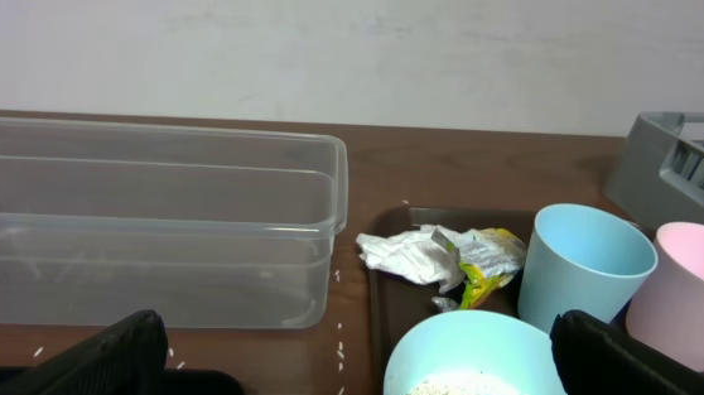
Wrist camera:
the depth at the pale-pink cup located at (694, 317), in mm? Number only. 253
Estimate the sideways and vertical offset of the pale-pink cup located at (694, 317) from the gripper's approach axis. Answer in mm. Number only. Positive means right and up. (208, -112)
